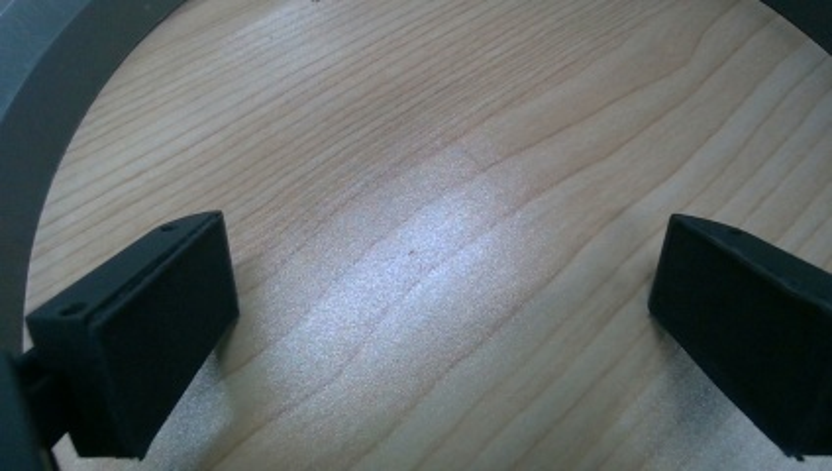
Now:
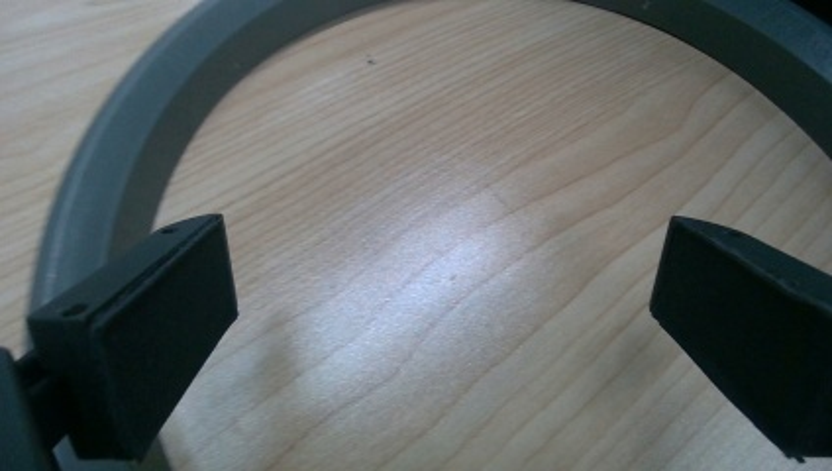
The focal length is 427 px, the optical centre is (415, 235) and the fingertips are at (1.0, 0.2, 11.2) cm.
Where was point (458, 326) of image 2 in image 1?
[417, 312]
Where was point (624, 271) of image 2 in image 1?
[622, 237]
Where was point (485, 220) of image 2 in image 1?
[451, 181]
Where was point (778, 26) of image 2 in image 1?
out of view
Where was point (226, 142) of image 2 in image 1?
[137, 99]
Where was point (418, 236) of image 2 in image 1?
[370, 203]
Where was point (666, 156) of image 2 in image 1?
[671, 96]
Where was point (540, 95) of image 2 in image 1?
[518, 30]
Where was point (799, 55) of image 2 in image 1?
out of view
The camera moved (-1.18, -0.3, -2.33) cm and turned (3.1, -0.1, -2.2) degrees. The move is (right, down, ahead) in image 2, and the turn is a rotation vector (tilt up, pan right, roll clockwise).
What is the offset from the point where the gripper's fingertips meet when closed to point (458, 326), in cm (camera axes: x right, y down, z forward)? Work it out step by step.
Match in image 1: (417, 312)
Lens distortion: small
Corrected for the turn = (417, 312) rotated by (-3.1, 0.1, 2.2) degrees = (414, 336)
Disparity in x = 414 − 458 = -44 px
Pixels from centre = 414 − 415 = -1 px
Depth = (focal length × move right − pixels from centre × move ahead) ÷ disparity = (427 × (-1.18) − (-1) × (-2.33)) ÷ (-44) = (-503.86 − 2.33) ÷ (-44) = -506.19 ÷ (-44) = 11.5 cm
Right of the camera = (x − centre x) × depth ÷ focal length = (458 − 415) × 11.5 ÷ 427 = 1.2 cm
Down from the camera = (y − centre y) × depth ÷ focal length = (326 − 235) × 11.5 ÷ 427 = 2.5 cm
Offset = (right, down, depth) − fingertips = (1.2, 2.5, 11.5) − (1.0, 0.2, 11.2) = (0.2, 2.3, 0.3) cm
Would closing now pinch that exact spot? no
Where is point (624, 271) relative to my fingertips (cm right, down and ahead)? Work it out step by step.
Match in image 1: (622, 237)
Lens distortion: small
Corrected for the turn = (622, 237) rotated by (-3.1, 0.1, 2.2) degrees = (623, 268)
Disparity in y = 268 − 271 = -3 px, too small to triangulate
Estimated depth ≈ 12.7 cm
Right of the camera = (x − centre x) × depth ÷ focal length = (624 − 415) × 12.7 ÷ 427 = 6.2 cm
Down from the camera = (y − centre y) × depth ÷ focal length = (271 − 235) × 12.7 ÷ 427 = 1.1 cm
Offset = (right, down, depth) − fingertips = (6.2, 1.1, 12.7) − (1.0, 0.2, 11.2) = (5.2, 0.9, 1.5) cm
Would closing now pinch that exact spot? no
